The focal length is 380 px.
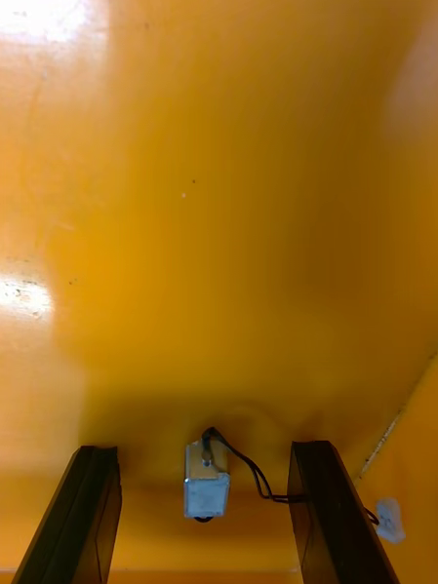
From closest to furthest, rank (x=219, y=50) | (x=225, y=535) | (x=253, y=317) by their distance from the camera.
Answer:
1. (x=219, y=50)
2. (x=253, y=317)
3. (x=225, y=535)

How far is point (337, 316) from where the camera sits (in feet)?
0.269

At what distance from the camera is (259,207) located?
0.067 m

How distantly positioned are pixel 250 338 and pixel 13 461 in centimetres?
7.0

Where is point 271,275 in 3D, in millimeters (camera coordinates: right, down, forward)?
(10, -3, 75)

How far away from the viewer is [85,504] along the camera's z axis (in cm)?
8.1

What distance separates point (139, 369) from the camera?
85 millimetres

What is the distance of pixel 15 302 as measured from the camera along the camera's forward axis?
0.073 metres

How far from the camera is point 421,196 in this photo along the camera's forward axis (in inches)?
2.71

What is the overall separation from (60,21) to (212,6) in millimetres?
21

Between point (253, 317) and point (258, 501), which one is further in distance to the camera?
point (258, 501)

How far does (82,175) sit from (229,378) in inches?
2.13

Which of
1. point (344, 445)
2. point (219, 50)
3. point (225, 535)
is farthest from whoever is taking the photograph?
point (225, 535)

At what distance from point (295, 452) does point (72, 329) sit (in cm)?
6.2

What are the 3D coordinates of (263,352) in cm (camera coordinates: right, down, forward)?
(1.0, 1.3, 8.6)

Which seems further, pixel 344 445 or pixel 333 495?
pixel 344 445

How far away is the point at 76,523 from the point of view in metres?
0.077

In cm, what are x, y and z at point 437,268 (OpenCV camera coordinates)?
(4.4, -0.5, 7.8)

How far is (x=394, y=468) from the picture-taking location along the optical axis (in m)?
0.103

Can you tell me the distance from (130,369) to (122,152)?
0.153 ft

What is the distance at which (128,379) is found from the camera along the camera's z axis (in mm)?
86

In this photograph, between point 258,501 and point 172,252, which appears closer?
point 172,252
